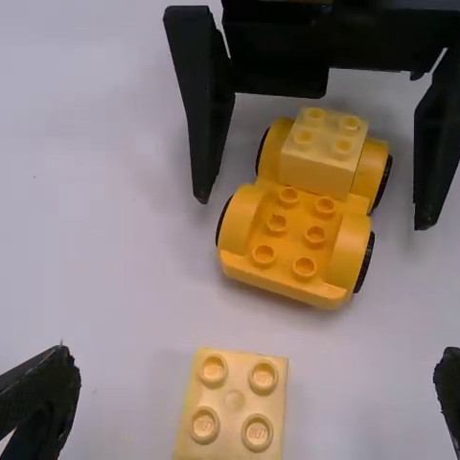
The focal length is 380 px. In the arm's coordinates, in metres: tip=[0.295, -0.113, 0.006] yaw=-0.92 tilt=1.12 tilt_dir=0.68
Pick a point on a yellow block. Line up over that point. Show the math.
Yellow block: at (236, 398)
Where the gripper would land: (259, 397)
Offset right in the image ~ -0.006 m
Offset up in the image ~ 0.000 m
Image right, in the arm's axes = (cos(yaw), sin(yaw)) = (cos(-0.92), sin(-0.92)) = (0.606, -0.796)
Image up, in the arm's axes = (-sin(yaw), cos(yaw)) = (0.796, 0.606)
Move = offset right * image right + offset up * image up = -0.006 * (0.606, -0.796) + 0.000 * (0.796, 0.606) = (-0.004, 0.005) m
Goal = tip + move = (0.295, -0.113) + (-0.004, 0.005) = (0.291, -0.108) m
Distance to move = sqrt((-0.004)**2 + 0.005**2) = 0.006 m
Lined up to begin with (within 0.02 m)? 0.006 < 0.02, so yes
